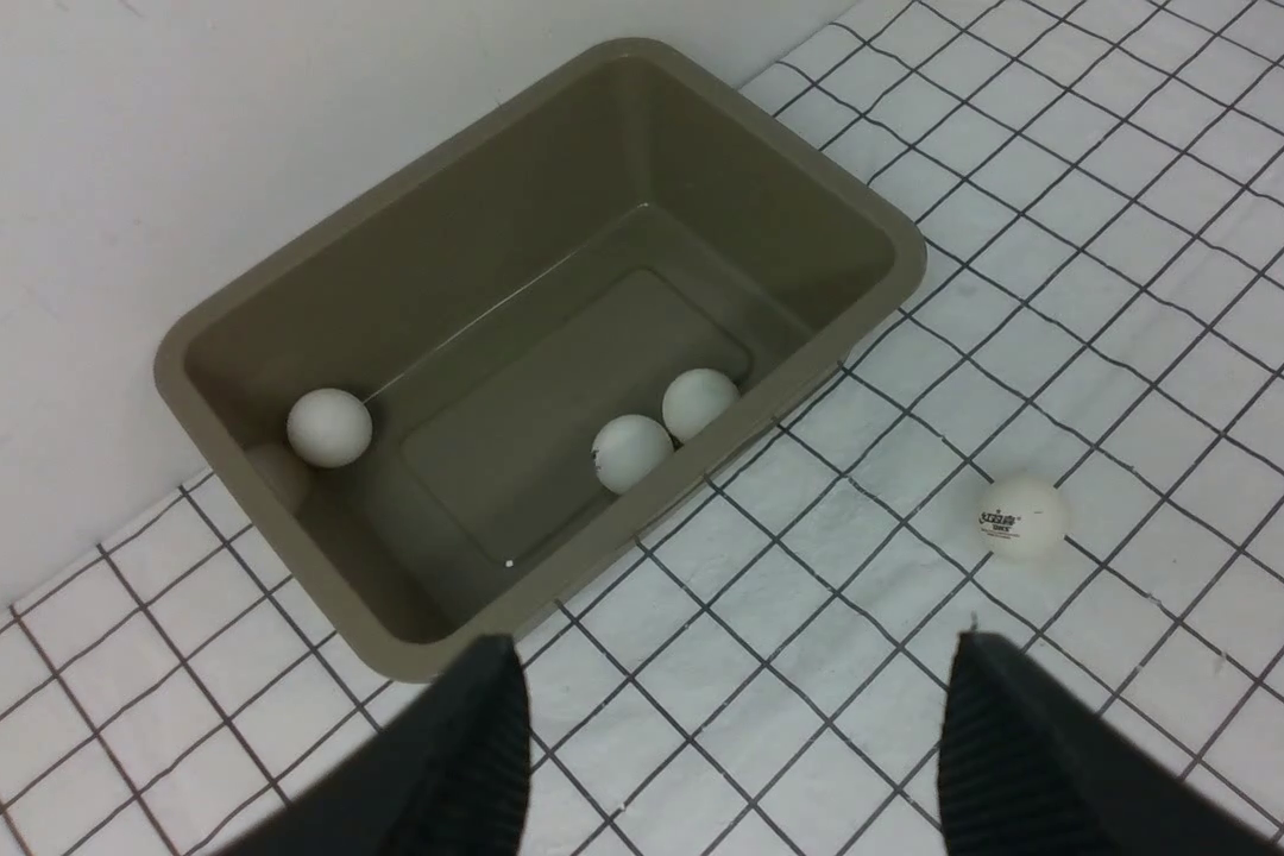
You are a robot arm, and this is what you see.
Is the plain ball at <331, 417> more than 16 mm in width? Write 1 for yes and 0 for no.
1
